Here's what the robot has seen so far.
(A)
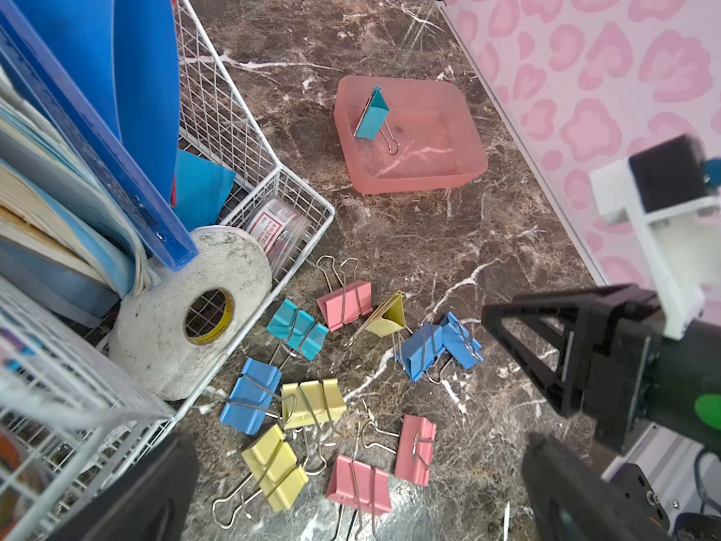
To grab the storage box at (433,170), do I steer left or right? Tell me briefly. Confirmed: right.
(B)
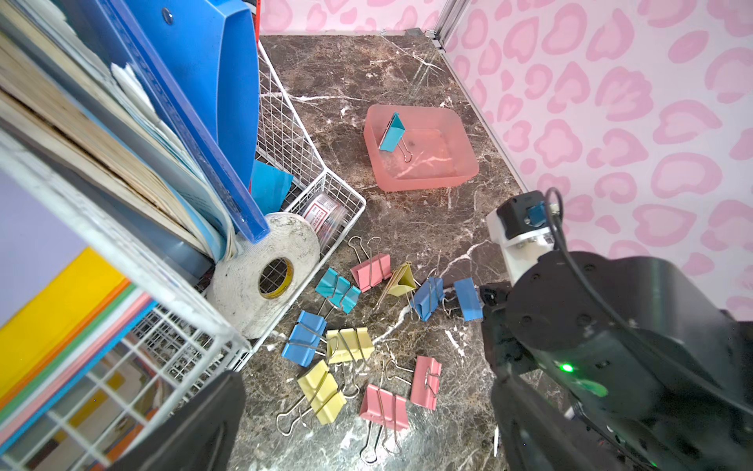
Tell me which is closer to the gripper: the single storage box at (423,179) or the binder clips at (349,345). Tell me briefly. The binder clips sits closer.
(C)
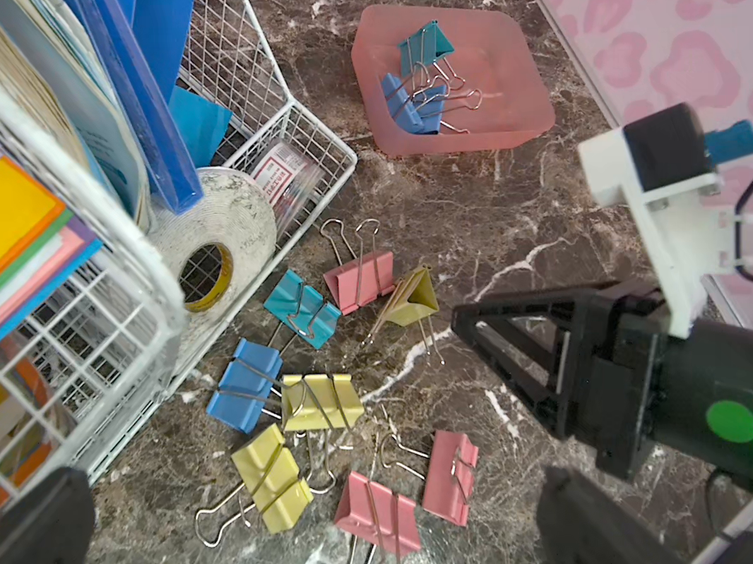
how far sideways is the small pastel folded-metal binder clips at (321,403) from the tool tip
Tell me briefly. 5mm to the right or so.
